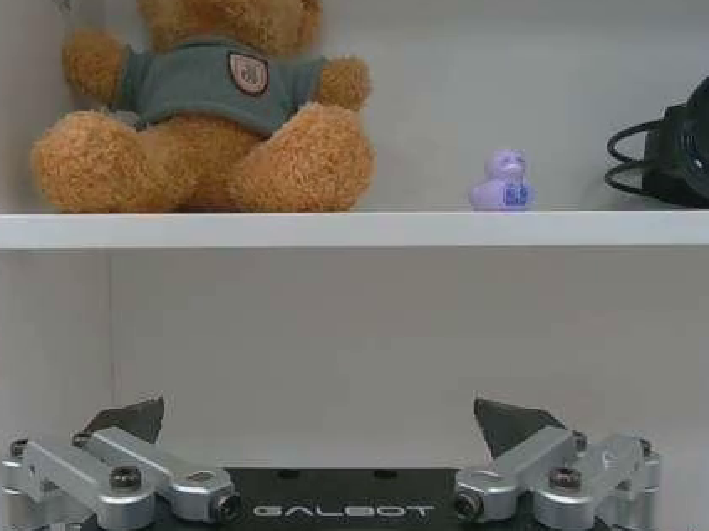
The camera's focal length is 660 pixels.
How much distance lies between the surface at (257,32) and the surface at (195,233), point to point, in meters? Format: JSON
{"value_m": 0.207}
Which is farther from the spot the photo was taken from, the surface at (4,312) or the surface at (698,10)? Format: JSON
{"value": "surface at (698,10)"}
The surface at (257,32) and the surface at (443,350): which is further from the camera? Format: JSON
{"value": "surface at (443,350)"}
